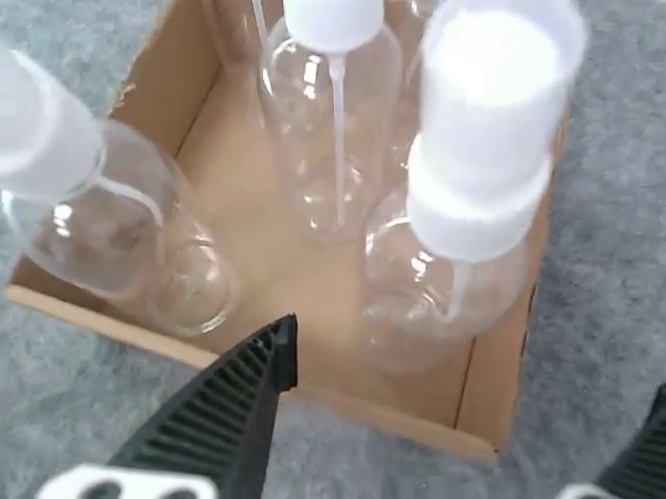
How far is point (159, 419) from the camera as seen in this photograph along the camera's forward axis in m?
0.090

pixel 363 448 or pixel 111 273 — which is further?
pixel 363 448

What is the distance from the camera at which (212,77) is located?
0.238 m

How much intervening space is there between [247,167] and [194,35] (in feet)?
0.204

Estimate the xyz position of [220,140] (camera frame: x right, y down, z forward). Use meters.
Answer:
(-0.061, -0.054, 0.231)

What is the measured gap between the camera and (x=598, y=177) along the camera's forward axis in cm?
22.8

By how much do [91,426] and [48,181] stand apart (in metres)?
0.127

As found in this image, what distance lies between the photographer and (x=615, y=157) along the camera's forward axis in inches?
9.18

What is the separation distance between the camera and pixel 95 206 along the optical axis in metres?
0.103

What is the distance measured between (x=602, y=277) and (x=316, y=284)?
0.416 feet

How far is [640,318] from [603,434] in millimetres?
53

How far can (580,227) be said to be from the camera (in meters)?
0.218

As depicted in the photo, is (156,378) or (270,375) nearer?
(270,375)

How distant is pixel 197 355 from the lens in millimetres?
141

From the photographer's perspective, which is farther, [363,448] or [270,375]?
[363,448]

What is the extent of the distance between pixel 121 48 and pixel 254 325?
0.175 m

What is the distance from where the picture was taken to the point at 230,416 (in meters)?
0.093

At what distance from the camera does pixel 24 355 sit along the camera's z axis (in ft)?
0.614

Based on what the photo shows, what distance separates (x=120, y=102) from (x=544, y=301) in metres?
0.191

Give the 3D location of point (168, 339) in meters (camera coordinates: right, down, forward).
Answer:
(-0.053, 0.027, 0.142)

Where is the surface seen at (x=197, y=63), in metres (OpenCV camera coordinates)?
(-0.068, -0.088, 0.221)
